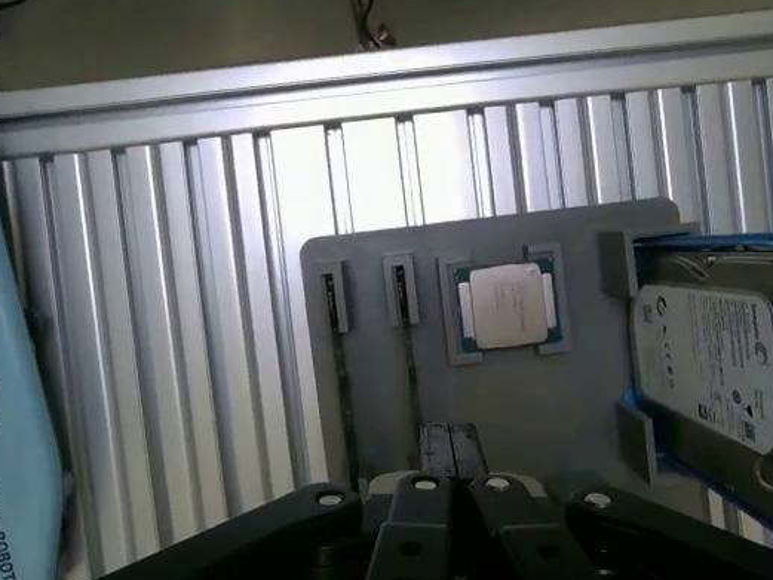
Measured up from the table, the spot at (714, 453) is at 8.5 cm.
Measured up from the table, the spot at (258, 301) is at 0.0 cm.
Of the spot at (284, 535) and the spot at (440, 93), the spot at (440, 93) is lower.
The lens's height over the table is 32.4 cm.
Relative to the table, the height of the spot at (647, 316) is 3.8 cm.
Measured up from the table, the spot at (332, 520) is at 22.8 cm.
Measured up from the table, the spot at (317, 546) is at 22.9 cm.
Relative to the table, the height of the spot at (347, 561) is 22.8 cm.
